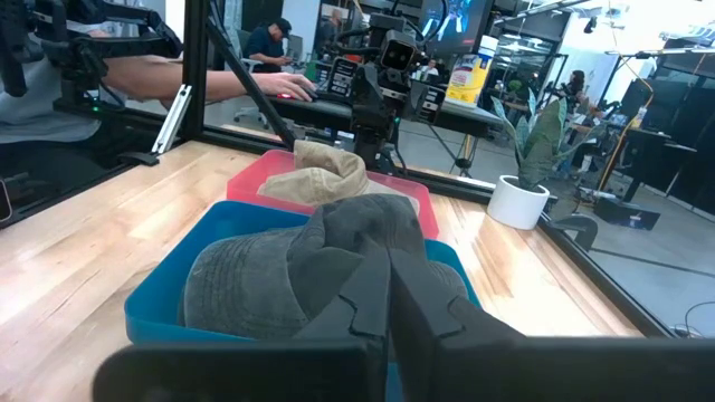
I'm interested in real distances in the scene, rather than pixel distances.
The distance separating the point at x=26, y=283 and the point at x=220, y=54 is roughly 53.9 centimetres.
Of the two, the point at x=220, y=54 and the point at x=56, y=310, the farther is the point at x=220, y=54.
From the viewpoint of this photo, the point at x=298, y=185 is 42.7 centimetres away.
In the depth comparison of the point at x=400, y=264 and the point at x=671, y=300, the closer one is the point at x=400, y=264.
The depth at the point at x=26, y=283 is 31.0 centimetres.
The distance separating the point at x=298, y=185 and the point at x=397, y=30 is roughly 32.3 centimetres.
